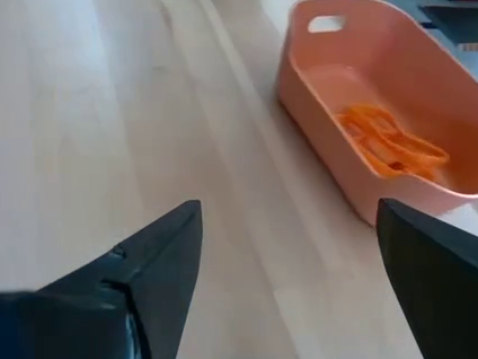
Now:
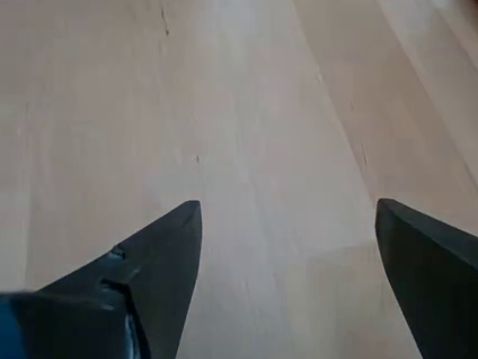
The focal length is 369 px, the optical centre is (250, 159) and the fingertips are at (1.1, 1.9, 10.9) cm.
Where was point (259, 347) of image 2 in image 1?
out of view
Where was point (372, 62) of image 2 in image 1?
[187, 158]
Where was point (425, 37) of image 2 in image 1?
[237, 136]
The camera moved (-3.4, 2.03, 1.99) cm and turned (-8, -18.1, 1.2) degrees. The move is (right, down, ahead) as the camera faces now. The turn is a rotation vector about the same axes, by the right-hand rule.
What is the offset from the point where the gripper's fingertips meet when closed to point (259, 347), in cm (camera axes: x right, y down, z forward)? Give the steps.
In image 1: out of view, so can't triangulate
Estimated depth ≈ 13.7 cm
Right of the camera = (x − centre x) × depth ÷ focal length = (259 − 250) × 13.7 ÷ 369 = 0.3 cm
Down from the camera = (y − centre y) × depth ÷ focal length = (347 − 159) × 13.7 ÷ 369 = 7.0 cm
From the fingertips = (right, down, depth) − fingertips = (0.3, 7.0, 13.7) − (1.1, 1.9, 10.9) = (-0.8, 5.1, 2.8) cm
If I closed now, would that point be between the fingertips? no
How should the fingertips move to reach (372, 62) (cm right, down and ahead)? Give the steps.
In image 1: (187, 158)
Lens distortion: small
Without the rotation = (187, 158) rotated by (8, 18.1, -1.2) degrees = (304, 106)
Parallax in x = 304 − 372 = -68 px
Pixels from centre = 304 − 250 = 54 px
Depth = (focal length × move right − pixels from centre × move ahead) ÷ parallax = (369 × (-3.4) − 54 × 1.99) ÷ (-68) = (-1254.6 − 107.46) ÷ (-68) = -1362.06 ÷ (-68) = 20.0 cm
Right of the camera = (x − centre x) × depth ÷ focal length = (372 − 250) × 20.0 ÷ 369 = 6.6 cm
Down from the camera = (y − centre y) × depth ÷ focal length = (62 − 159) × 20.0 ÷ 369 = -5.3 cm
From the fingertips = (right, down, depth) − fingertips = (6.6, -5.3, 20.0) − (1.1, 1.9, 10.9) = (5.5, -7.2, 9.1) cm
If I closed now, would that point be between the fingertips? no
